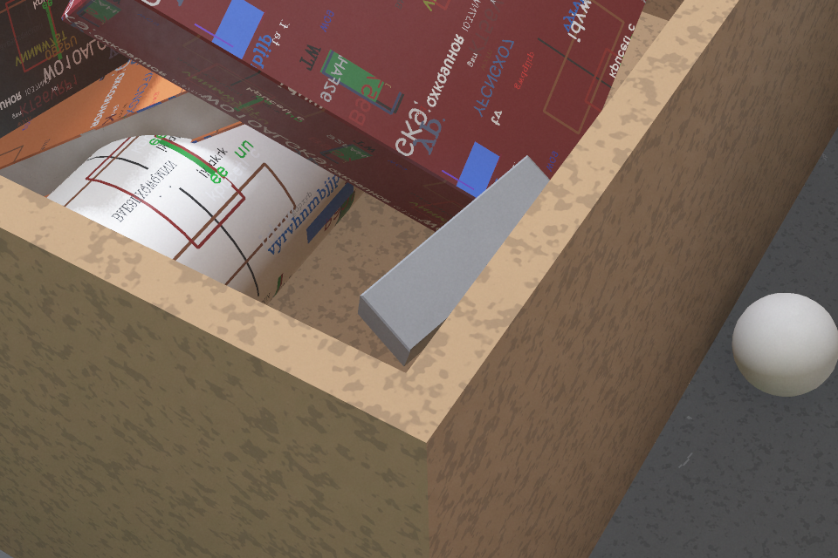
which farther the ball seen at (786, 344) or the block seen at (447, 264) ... The ball
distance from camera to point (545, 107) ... 43.7 cm
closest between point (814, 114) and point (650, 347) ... Point (650, 347)
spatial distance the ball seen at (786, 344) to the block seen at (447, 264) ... 16.0 cm
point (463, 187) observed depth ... 42.2 cm
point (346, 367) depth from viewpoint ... 25.5 cm
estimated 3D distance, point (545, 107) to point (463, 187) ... 4.2 cm
